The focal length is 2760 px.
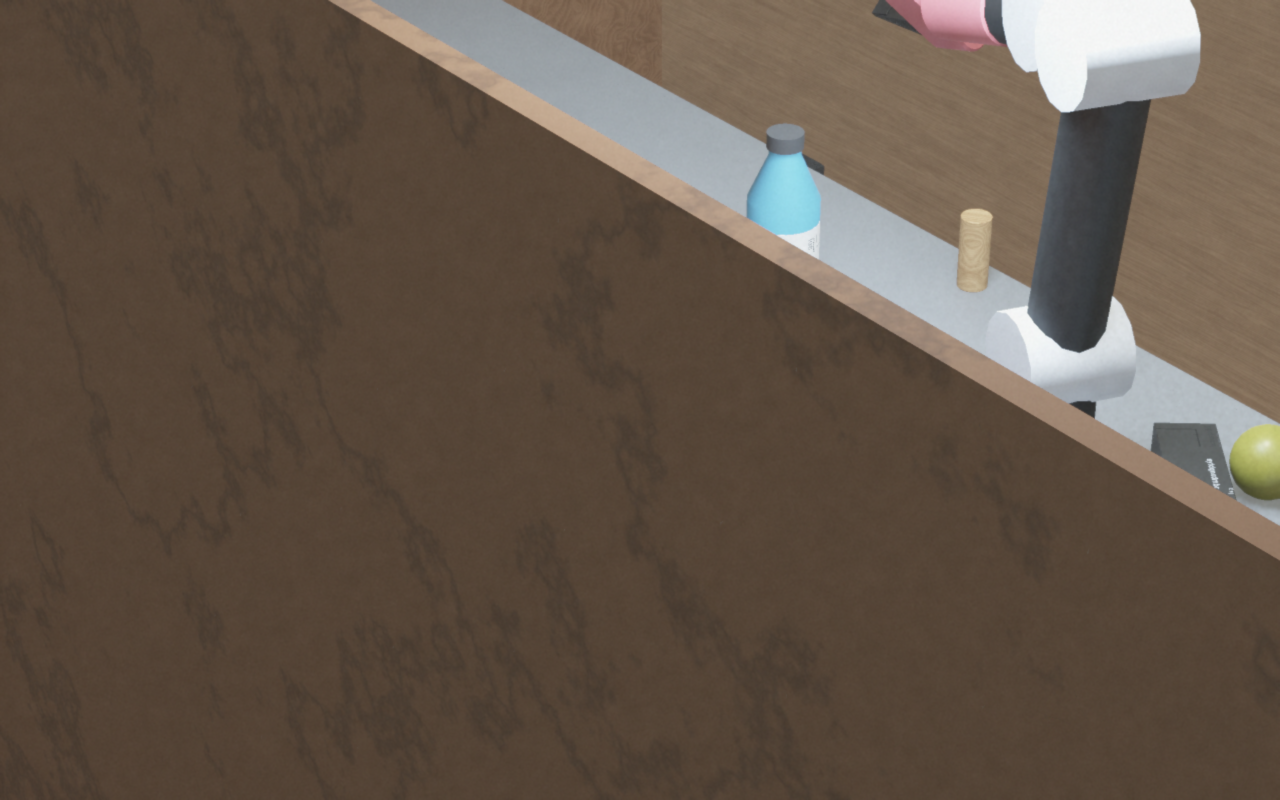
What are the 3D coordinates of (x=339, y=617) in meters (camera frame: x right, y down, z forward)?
(-0.213, 0.154, 1.955)

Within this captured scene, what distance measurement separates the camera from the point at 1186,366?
4024 millimetres

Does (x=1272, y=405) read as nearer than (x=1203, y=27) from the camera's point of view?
Yes

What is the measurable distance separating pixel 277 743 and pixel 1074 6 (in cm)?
82.9

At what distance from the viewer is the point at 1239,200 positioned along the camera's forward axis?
447.9 centimetres

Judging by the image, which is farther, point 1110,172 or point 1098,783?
point 1110,172

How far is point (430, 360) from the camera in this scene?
1.720m

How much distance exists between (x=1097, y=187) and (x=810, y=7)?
3.330m

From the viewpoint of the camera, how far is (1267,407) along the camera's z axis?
3.925 metres

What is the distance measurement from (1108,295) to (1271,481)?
0.205 m

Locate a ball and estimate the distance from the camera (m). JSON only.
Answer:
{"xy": [1257, 462], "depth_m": 2.036}

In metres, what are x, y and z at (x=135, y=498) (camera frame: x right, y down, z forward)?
(-0.402, 0.078, 2.201)

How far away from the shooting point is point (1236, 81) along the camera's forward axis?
15.990 ft

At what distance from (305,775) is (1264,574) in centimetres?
108.3

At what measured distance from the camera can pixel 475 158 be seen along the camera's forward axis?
1.596 m

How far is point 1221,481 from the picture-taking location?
2017 mm

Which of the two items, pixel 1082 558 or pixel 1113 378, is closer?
pixel 1082 558

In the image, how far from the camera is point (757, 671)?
152.5cm
